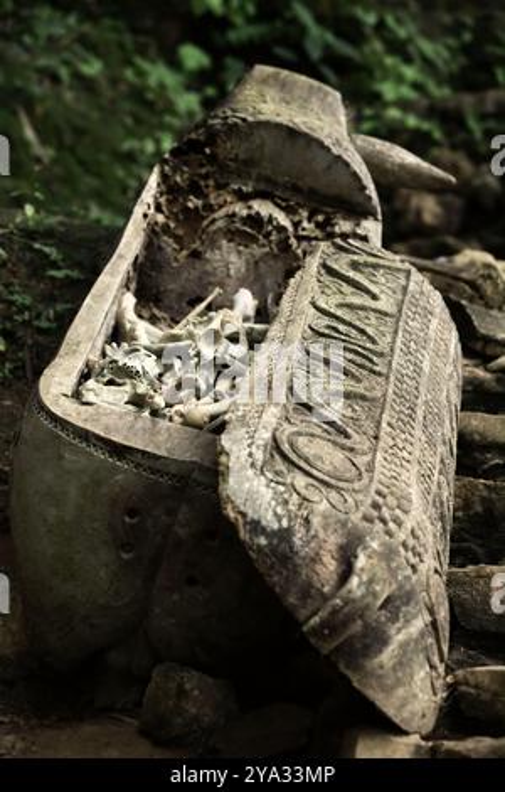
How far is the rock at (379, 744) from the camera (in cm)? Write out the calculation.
Edges: (341, 744), (430, 744)
Actual span ≈ 34.7 cm
Span in pixels = 430 - 341 = 89 px
Focal length ≈ 1390 px
Distance from the camera = focal length * actual span / span in pixels = 1390 * 34.7 / 89 = 541.9 cm
